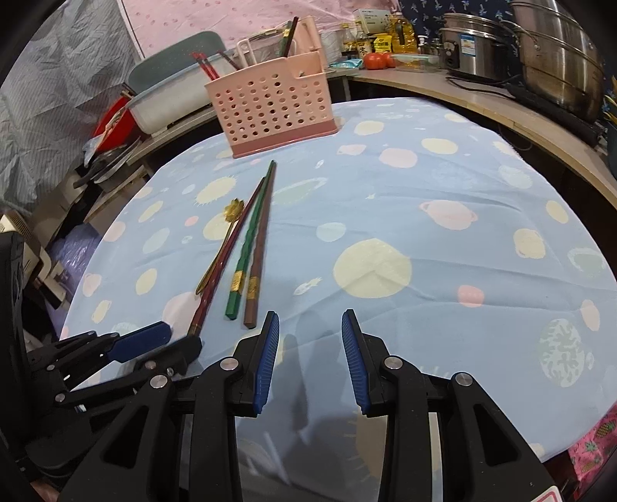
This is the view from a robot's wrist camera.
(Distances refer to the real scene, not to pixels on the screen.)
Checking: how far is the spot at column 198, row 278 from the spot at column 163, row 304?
Looks like 4.3 cm.
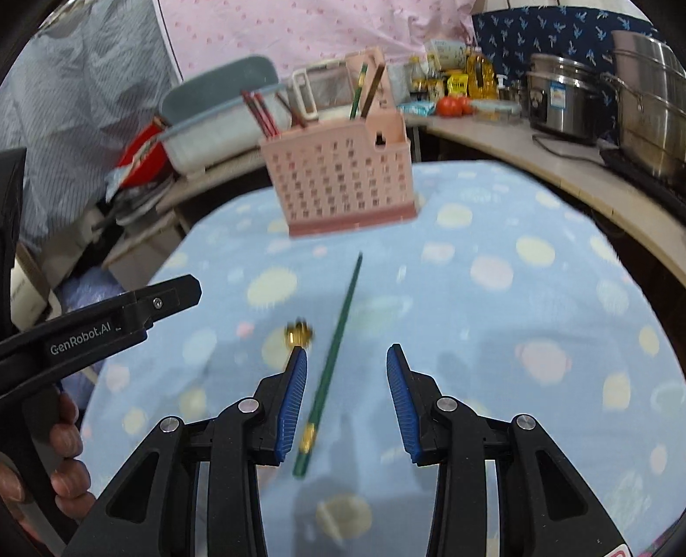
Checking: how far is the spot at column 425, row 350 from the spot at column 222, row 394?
Looks like 17.9 cm.
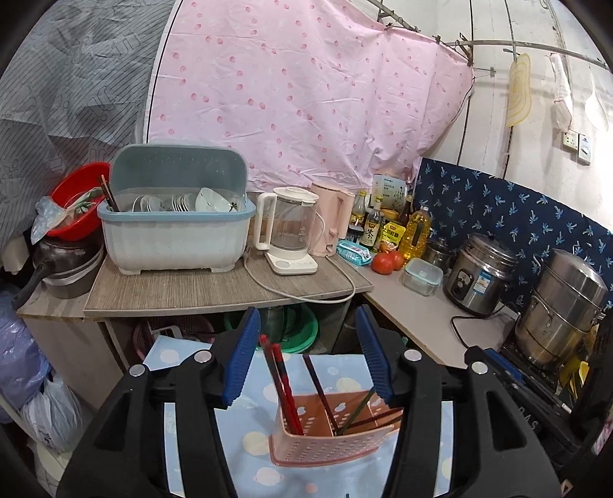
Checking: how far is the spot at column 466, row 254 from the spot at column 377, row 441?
Looks like 70.9 cm.
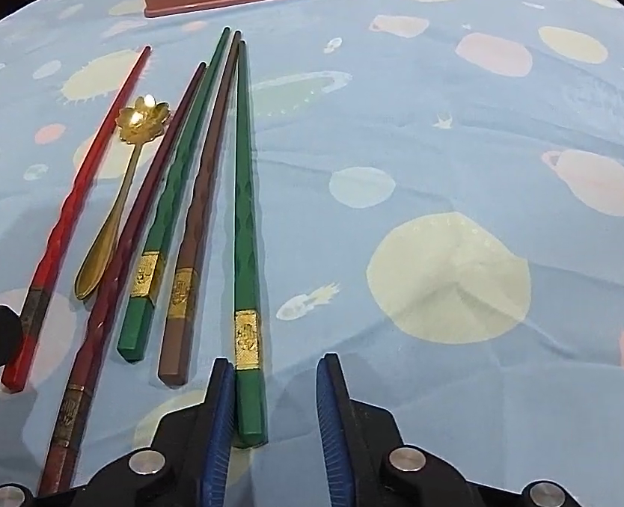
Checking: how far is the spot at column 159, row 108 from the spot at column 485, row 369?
Looks like 18.5 cm.
